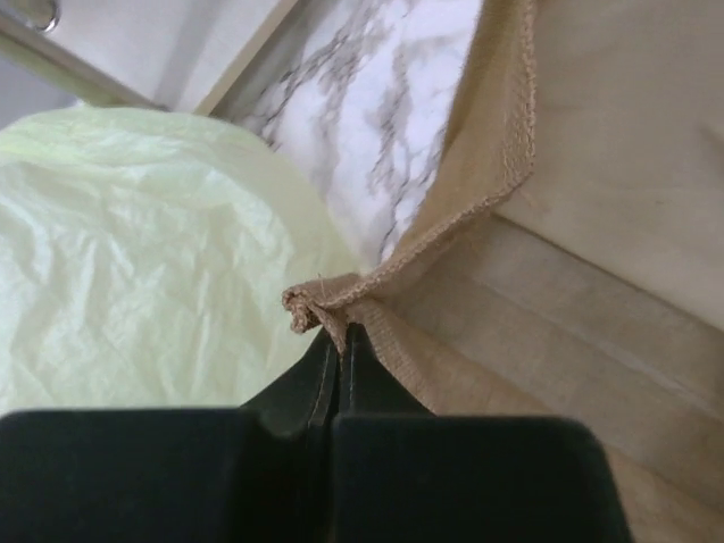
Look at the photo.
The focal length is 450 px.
**What depth does the camera see the green bag at pixel (135, 249) at? A rough figure will do.**
22 centimeters

**Let me know the depth of the surface at (649, 344). A rough figure will do.**
25 centimeters

**Camera-to-surface at (198, 342) range? A rough figure will do.**
23 centimeters

**How far into the scene is the surface at (139, 245), counting from the camera? A rough figure will do.**
23 centimeters

**Which one is closer up, the surface at (367, 375) or the surface at (156, 311)?**
the surface at (367, 375)

**I'm trying to tell which is farther from the camera, the surface at (27, 470) or the surface at (140, 316).**
the surface at (140, 316)

